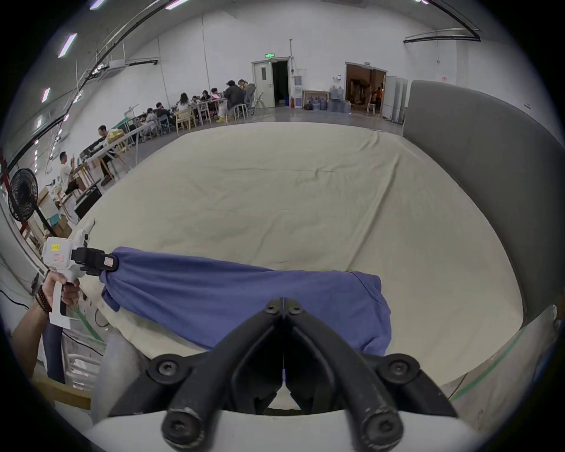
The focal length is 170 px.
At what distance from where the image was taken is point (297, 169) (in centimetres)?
55.4

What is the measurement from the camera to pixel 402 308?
217 millimetres

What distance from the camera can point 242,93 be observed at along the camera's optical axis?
3.616m

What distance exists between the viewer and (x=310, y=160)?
602mm

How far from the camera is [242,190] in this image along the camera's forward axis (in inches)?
18.82

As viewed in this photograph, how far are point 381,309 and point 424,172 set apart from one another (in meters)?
0.715

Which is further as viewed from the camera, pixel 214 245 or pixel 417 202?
pixel 417 202

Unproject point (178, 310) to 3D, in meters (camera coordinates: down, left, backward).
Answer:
(0.122, 0.150, -0.191)

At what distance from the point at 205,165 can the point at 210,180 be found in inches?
6.58

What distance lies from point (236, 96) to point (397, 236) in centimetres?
506.2

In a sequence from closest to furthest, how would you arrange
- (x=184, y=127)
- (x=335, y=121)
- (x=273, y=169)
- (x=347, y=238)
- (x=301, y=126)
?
(x=347, y=238), (x=273, y=169), (x=301, y=126), (x=335, y=121), (x=184, y=127)

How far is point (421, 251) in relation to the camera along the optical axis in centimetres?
28.9

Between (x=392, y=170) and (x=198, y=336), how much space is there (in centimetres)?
76.5

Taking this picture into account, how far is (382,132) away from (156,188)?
149.2cm

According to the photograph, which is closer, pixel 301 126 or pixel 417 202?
pixel 417 202

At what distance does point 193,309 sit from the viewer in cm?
19.4

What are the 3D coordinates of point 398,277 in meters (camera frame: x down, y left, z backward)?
(0.096, -0.219, -0.259)

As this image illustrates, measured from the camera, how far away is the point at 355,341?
6.35 inches

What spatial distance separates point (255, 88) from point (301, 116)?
68.89 inches

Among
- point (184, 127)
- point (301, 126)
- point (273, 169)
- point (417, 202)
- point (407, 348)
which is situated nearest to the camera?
point (407, 348)

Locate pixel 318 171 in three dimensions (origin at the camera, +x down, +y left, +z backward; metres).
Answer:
(-0.187, -0.122, -0.541)

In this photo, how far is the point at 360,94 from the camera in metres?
5.288

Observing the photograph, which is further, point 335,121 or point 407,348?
point 335,121
